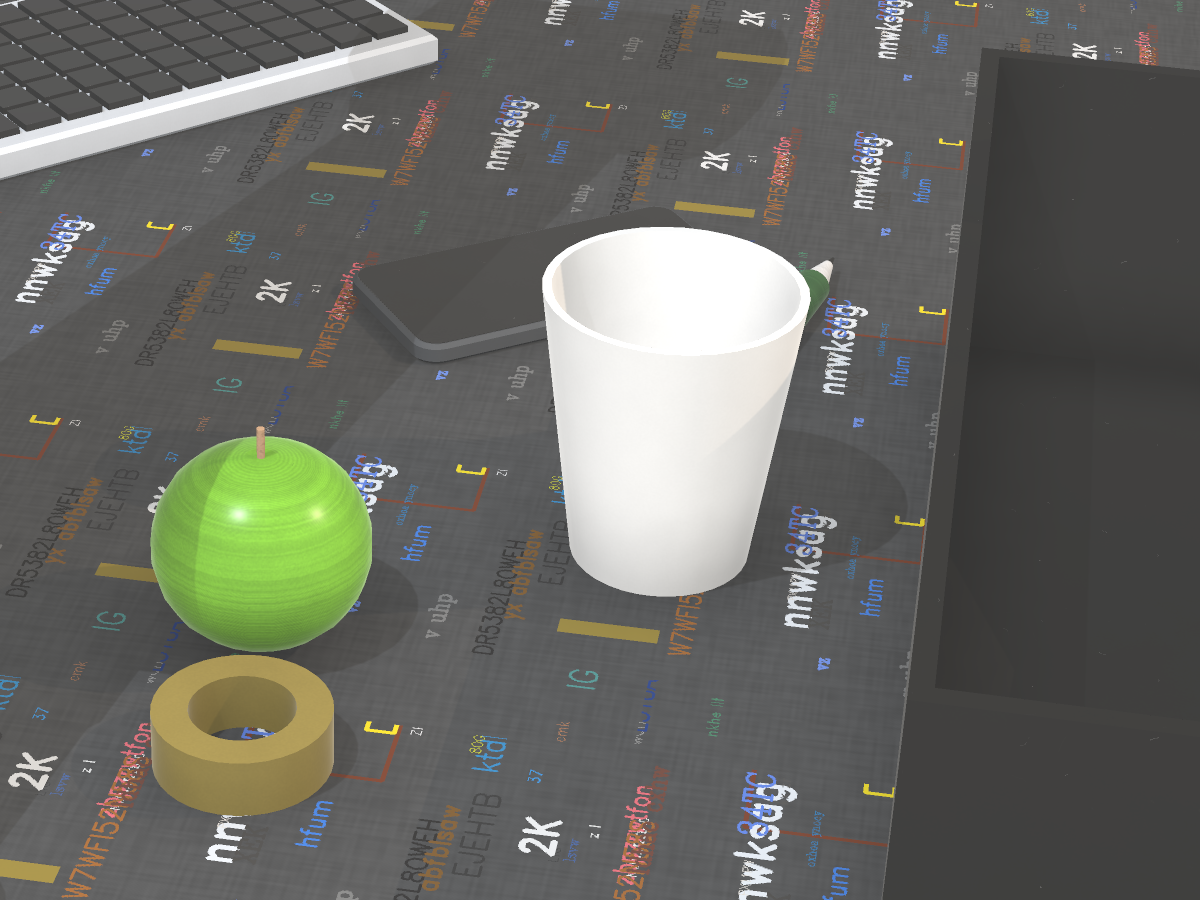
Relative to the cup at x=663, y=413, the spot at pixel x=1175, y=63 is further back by 0.432 m.
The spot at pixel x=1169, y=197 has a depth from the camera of 1.096 m.
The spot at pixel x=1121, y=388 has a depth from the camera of 1.117 m.
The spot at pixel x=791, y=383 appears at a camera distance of 1.115 m.
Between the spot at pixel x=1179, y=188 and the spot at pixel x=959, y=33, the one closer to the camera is the spot at pixel x=1179, y=188.
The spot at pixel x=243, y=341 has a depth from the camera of 1.123 m.
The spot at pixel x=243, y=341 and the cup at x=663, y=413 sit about 0.234 m from each other.
